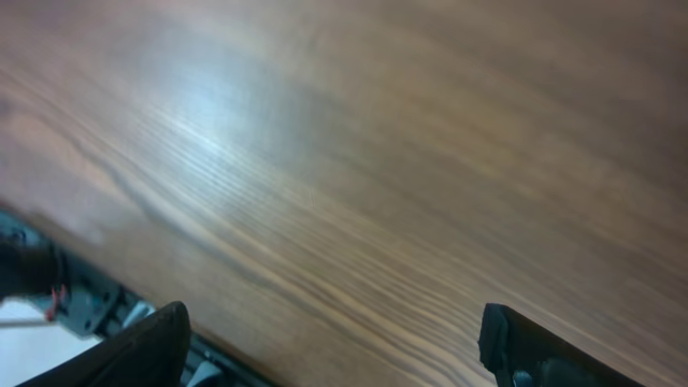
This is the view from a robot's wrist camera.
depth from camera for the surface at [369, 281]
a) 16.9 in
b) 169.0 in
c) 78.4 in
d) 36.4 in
a
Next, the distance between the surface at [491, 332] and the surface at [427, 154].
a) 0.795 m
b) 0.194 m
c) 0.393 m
c
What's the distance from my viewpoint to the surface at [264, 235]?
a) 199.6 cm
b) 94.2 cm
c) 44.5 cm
c
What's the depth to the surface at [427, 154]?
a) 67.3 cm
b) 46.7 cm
b
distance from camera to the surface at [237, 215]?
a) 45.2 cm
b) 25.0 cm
a
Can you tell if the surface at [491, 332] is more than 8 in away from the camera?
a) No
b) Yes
a
